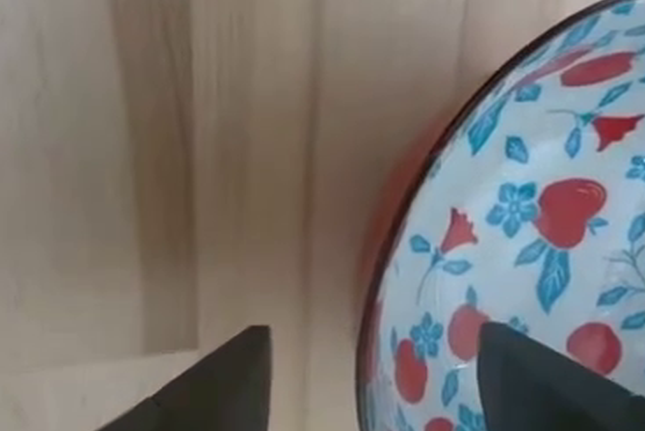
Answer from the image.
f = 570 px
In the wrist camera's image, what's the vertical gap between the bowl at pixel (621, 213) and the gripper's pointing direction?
Up 1.3 centimeters.
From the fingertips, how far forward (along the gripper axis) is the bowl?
4.7 centimeters.
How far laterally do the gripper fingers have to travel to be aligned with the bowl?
Right 6.6 centimeters.
